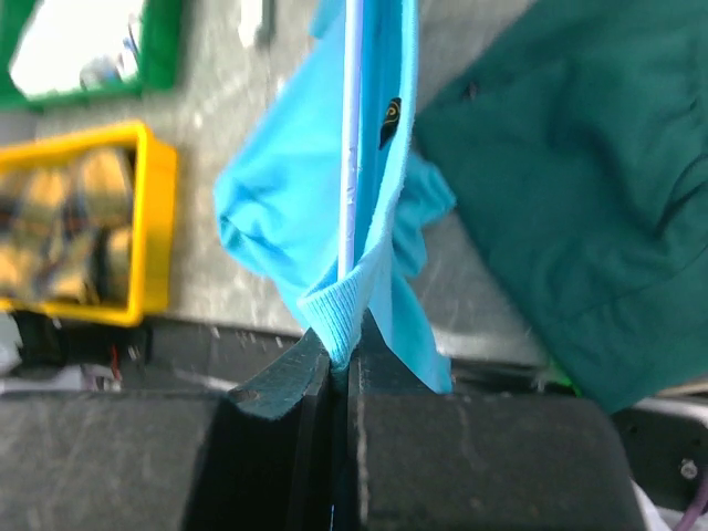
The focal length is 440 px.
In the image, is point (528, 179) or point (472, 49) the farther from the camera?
point (472, 49)

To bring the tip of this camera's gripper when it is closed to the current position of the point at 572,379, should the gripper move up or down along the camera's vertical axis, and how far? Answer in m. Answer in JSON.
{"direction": "down", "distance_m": 0.074}

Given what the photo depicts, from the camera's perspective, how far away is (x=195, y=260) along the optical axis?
56.5 cm

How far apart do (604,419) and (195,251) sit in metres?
0.583

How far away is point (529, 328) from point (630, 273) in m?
0.095

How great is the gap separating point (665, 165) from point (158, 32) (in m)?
0.598

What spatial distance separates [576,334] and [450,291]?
0.116m

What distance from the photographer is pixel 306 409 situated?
0.066 meters

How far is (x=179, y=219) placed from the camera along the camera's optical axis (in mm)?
581

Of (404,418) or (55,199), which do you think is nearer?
(404,418)

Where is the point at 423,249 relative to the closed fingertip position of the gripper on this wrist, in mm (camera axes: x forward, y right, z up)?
(269, 63, 32)

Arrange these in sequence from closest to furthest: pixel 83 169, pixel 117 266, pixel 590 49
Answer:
pixel 590 49, pixel 117 266, pixel 83 169

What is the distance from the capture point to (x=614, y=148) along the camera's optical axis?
32.1 cm

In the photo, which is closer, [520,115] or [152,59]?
[520,115]

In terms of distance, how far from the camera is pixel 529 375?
38.2 cm

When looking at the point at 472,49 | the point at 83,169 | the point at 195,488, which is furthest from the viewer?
the point at 83,169

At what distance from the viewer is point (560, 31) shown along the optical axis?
37.0cm

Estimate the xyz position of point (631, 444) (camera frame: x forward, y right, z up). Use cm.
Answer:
(33.2, 20.7, -14.0)

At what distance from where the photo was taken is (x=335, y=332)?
3.87 inches

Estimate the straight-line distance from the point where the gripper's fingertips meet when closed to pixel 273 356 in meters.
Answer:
0.375

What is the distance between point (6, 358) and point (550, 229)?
580 millimetres

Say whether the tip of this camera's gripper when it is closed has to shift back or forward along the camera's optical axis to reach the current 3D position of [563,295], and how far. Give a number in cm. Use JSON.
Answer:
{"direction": "forward", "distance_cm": 19.9}

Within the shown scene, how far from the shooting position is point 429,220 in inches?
16.56

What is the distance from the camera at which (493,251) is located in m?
0.383

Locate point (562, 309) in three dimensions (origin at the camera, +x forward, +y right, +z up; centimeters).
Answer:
(34.8, 16.1, -3.7)

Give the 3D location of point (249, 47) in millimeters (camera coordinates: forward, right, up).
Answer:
(545, -143, 274)

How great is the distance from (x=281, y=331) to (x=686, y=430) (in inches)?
15.06
